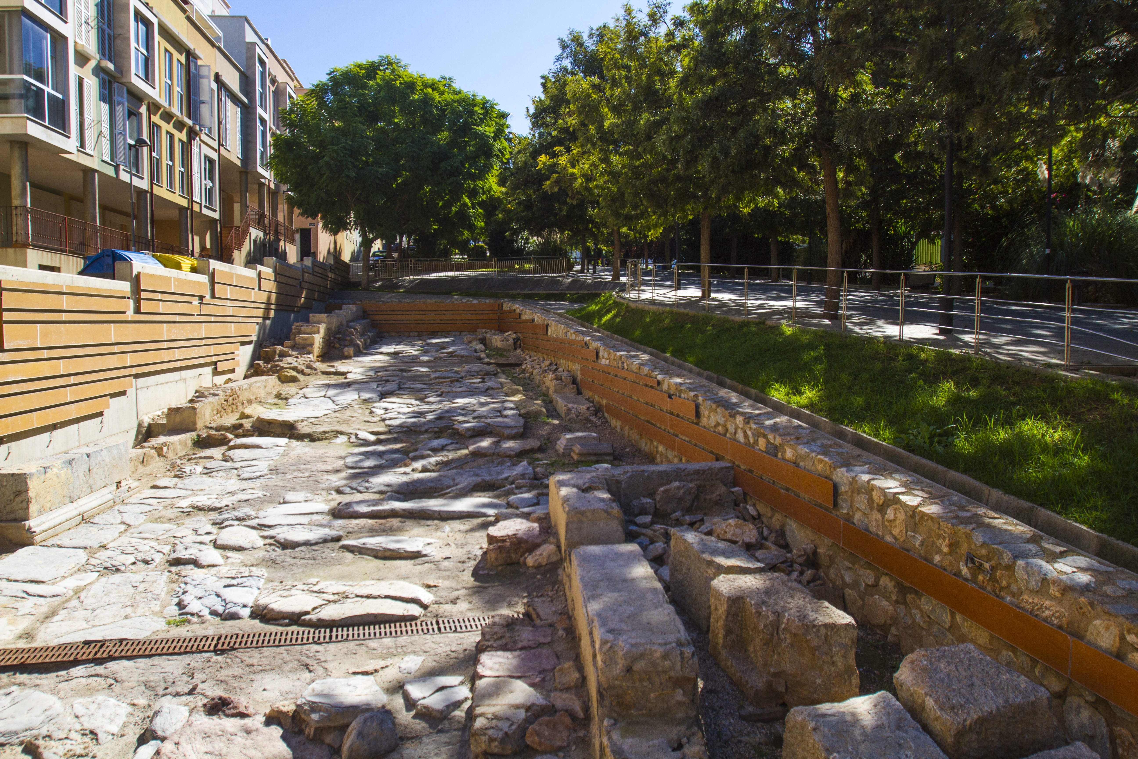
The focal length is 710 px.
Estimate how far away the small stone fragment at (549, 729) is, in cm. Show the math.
Opposite edges: (526, 731), (570, 731)
Physical span ~ 19.7 cm
Apparent span = 570 - 526 = 44 px
Distance = focal length * physical span / apparent span = 710 * 19.7 / 44 = 317.9 cm
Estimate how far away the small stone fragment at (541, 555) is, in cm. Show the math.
Opposite edges: (525, 562), (559, 550)
Physical span ~ 26.0 cm
Apparent span = sqrt((559 - 525)**2 + (562 - 550)**2) = 36 px
Distance = focal length * physical span / apparent span = 710 * 26.0 / 36 = 512.8 cm
